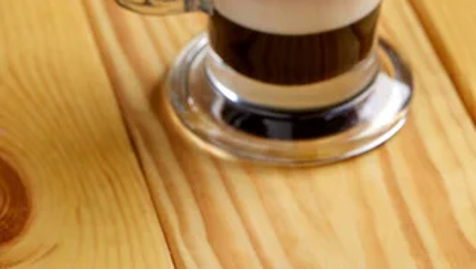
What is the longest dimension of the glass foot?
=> 7.2 cm.
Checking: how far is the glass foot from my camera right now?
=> 66.9 cm.
